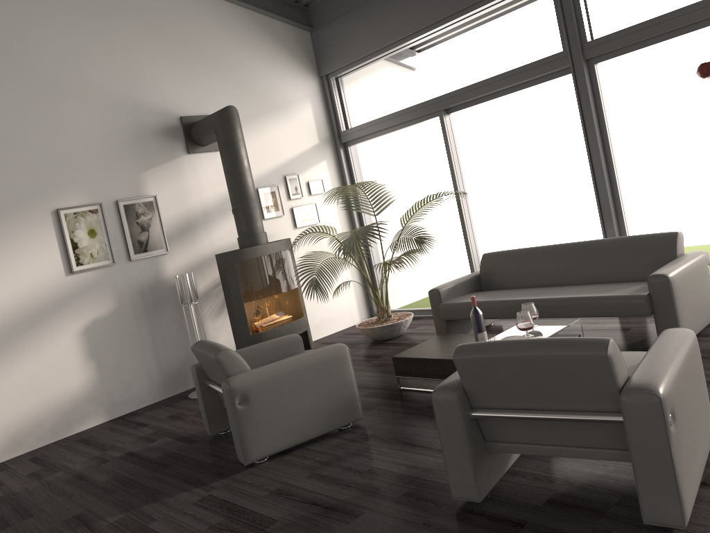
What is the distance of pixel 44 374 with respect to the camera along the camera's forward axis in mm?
5161

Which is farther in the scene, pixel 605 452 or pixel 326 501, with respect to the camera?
pixel 326 501

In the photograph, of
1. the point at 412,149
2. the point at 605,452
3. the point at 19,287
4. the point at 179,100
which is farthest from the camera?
the point at 412,149

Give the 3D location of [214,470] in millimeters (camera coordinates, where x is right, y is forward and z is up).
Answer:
(-855, 3743, -1385)

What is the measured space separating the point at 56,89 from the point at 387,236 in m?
4.27

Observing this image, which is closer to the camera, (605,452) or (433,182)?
(605,452)

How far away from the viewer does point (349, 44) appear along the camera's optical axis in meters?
7.14

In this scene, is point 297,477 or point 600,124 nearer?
point 297,477

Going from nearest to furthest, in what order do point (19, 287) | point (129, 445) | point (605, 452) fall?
point (605, 452) < point (129, 445) < point (19, 287)

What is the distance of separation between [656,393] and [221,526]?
2.08 m

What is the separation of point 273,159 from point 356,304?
205 cm

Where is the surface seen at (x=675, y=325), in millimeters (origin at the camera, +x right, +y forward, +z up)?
(2116, 4054, -543)

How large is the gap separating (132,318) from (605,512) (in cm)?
451

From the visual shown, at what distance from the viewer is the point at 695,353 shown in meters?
2.65

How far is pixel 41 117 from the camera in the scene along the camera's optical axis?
5.36 meters

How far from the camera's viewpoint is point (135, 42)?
19.8 ft

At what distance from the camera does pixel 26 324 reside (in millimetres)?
5106

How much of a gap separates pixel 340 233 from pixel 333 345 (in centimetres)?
312

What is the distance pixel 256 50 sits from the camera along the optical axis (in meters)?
7.00

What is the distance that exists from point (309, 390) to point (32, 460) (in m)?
2.53

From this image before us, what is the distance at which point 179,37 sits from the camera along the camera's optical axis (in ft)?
20.8

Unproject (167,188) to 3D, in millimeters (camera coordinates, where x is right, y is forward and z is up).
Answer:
(-1858, 6087, 537)

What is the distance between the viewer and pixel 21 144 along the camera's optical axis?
523 centimetres
